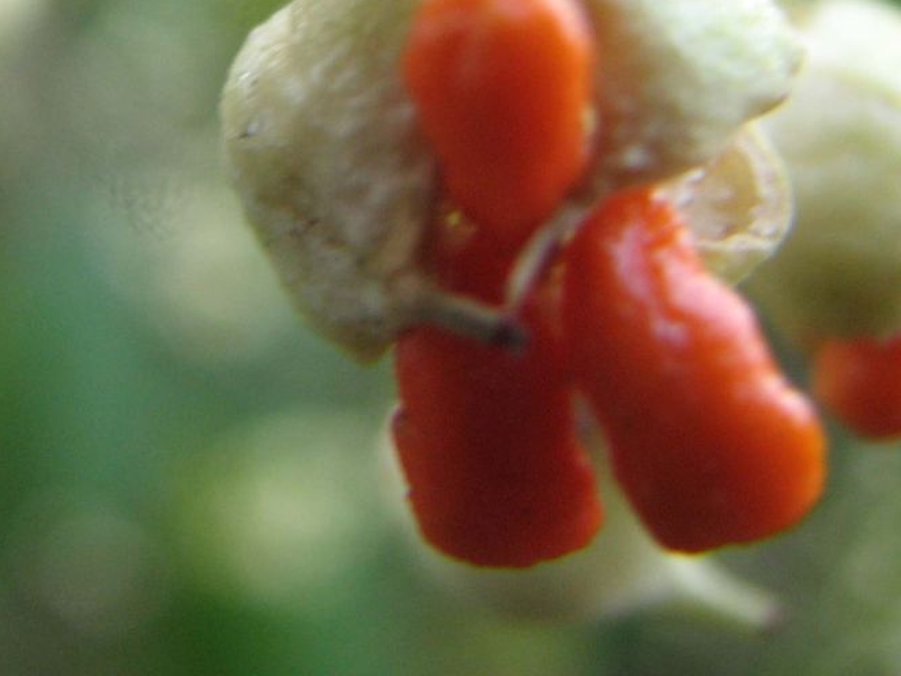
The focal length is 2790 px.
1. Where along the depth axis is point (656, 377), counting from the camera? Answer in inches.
about 1.9 in
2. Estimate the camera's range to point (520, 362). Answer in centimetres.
about 5.0 cm
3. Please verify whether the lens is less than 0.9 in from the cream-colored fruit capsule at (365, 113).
no
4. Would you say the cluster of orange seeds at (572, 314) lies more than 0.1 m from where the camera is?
no
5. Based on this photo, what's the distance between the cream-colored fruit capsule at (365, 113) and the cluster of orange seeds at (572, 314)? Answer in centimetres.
about 0.5 cm
